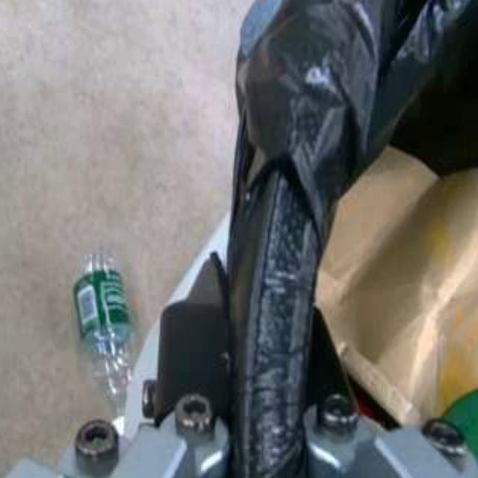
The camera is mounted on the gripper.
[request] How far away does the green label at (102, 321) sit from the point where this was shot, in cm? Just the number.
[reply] 55.9
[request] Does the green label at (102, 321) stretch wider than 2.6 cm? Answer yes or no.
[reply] yes
